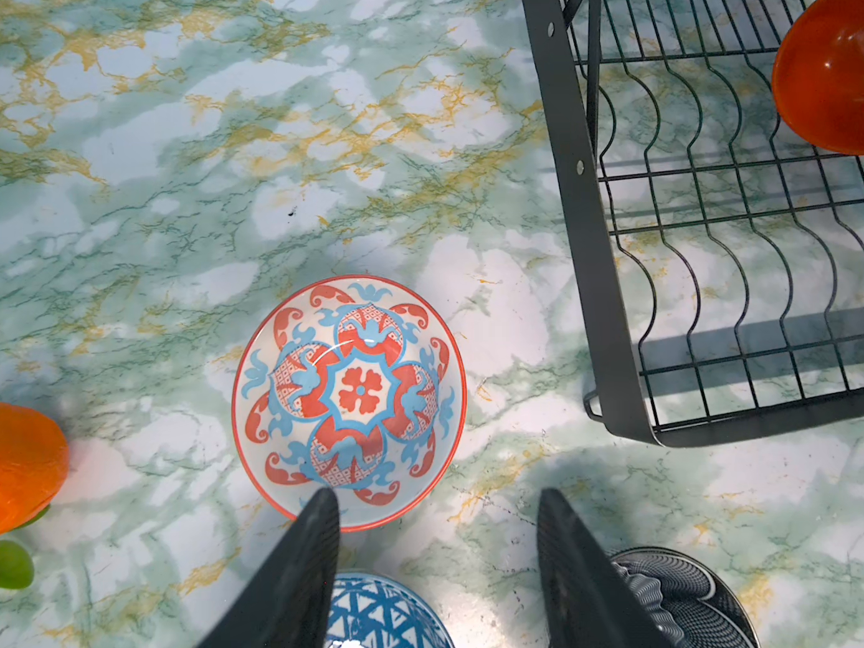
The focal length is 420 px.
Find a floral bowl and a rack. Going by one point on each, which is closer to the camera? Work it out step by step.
Floral bowl: pixel (350, 394), depth ≈ 26.9 cm
Rack: pixel (765, 308), depth ≈ 31.6 cm
Depths: 26.9 < 31.6
Closer to the camera: floral bowl
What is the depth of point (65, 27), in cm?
30.7
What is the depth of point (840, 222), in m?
0.336
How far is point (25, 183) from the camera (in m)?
0.285
